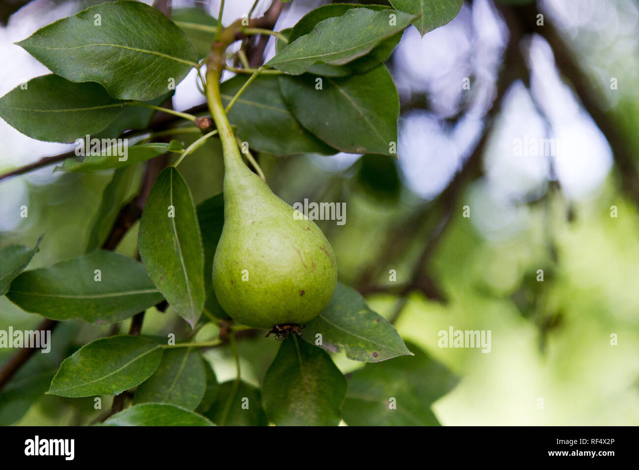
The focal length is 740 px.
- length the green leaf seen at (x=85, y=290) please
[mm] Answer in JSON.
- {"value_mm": 68}
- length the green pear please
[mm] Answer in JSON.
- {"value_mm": 70}
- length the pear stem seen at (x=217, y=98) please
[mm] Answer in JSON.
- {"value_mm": 59}
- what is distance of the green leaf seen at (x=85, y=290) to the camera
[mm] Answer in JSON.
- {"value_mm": 338}
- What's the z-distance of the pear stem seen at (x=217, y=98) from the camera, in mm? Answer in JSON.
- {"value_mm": 312}
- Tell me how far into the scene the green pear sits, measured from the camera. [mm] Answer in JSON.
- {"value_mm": 271}
